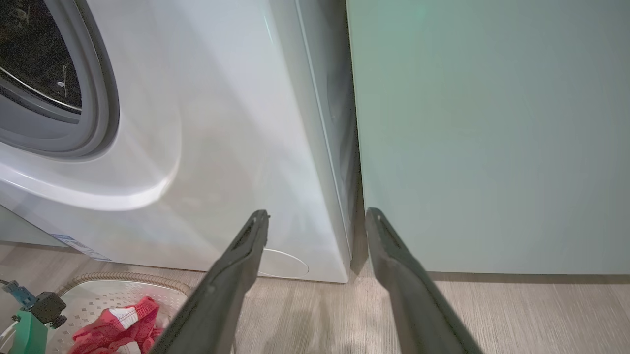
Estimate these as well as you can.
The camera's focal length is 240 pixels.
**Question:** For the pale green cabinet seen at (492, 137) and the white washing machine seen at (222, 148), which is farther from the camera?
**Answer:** the white washing machine

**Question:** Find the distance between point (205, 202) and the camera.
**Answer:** approx. 26.8 centimeters

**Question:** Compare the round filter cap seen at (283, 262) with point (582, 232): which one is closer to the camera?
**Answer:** point (582, 232)

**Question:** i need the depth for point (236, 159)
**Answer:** approx. 20.8 centimeters

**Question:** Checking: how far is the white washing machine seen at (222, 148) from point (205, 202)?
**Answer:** approx. 9.6 centimeters

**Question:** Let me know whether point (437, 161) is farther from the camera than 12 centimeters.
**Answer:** yes

